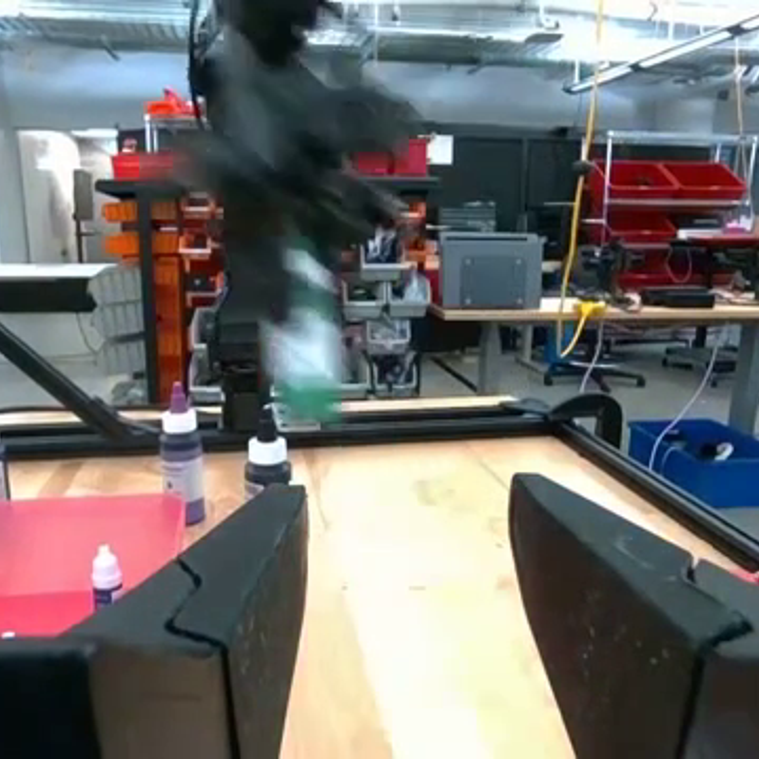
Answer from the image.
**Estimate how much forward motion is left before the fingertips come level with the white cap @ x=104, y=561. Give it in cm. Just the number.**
26.1

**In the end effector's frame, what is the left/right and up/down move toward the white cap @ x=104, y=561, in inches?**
left 6.3, down 7.8

